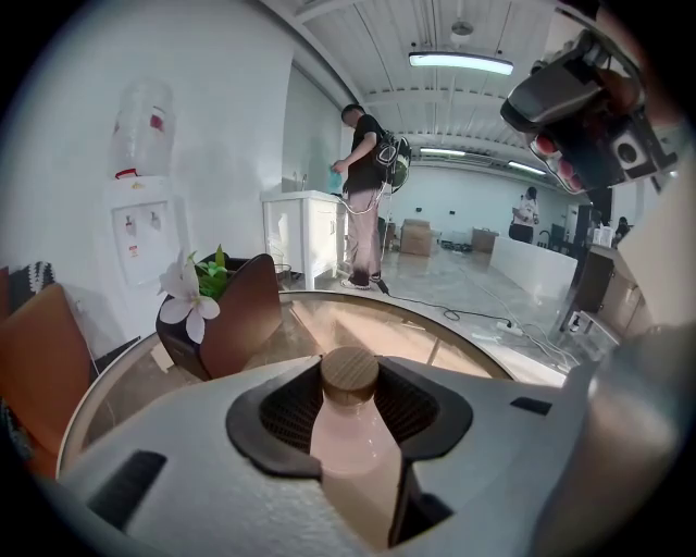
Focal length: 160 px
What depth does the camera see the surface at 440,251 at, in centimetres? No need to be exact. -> 354 cm
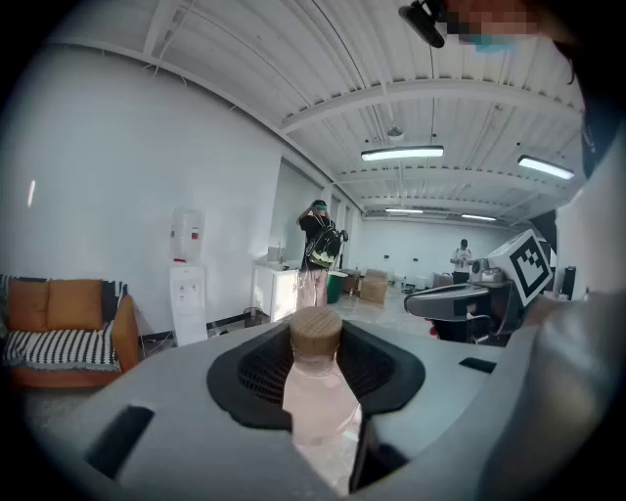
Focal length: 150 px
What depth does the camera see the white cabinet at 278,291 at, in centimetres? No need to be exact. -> 170 cm
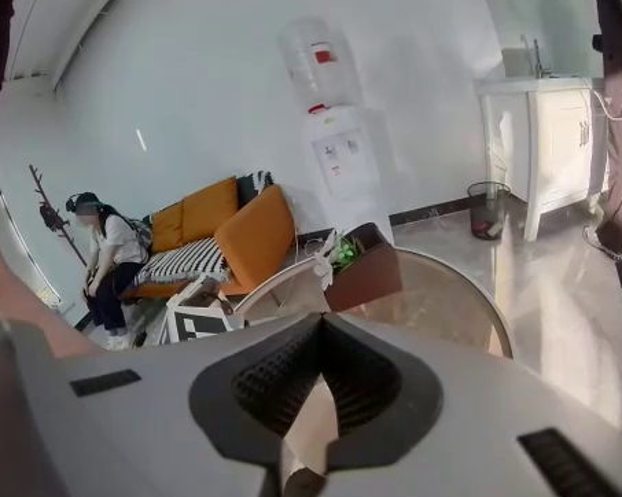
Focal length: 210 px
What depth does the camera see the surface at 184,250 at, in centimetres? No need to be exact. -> 132 cm
